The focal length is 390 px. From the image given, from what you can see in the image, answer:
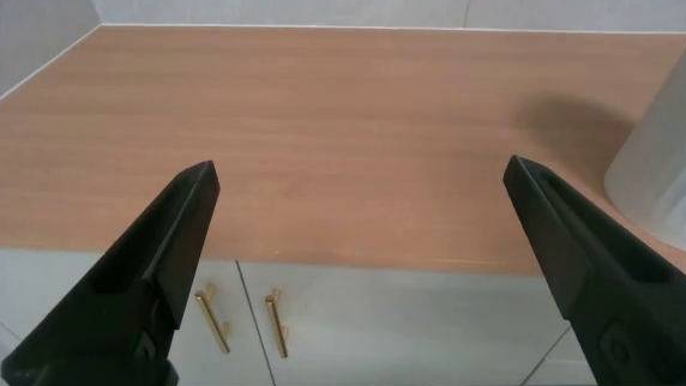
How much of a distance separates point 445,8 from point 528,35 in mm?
159

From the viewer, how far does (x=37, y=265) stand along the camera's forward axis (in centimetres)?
37.4

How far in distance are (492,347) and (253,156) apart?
0.356 meters

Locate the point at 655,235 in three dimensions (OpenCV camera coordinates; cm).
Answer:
(27.1, 3.7, 34.3)

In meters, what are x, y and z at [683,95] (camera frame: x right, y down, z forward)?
(0.249, -0.072, 0.288)

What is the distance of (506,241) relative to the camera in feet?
1.167

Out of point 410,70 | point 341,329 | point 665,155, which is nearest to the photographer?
point 665,155

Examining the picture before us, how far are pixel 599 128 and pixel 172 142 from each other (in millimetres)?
525

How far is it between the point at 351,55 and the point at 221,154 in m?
0.305

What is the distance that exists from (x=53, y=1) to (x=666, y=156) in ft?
2.835

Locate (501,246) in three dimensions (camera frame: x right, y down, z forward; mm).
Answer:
(141, 47, 351)

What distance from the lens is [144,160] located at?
443 mm

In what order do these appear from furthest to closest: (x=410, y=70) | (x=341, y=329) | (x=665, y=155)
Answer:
(x=410, y=70) → (x=341, y=329) → (x=665, y=155)

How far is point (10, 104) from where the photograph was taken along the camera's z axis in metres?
0.536

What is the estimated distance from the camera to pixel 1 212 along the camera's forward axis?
1.269 feet

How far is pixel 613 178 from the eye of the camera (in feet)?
1.195

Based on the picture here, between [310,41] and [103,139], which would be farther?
[310,41]

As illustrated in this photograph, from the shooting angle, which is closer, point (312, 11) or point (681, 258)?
point (681, 258)

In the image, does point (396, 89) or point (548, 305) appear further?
point (396, 89)

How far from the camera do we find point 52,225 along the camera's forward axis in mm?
373

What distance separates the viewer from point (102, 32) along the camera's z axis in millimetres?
724

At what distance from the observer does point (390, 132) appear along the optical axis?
479 millimetres

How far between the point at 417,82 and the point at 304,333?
381 mm
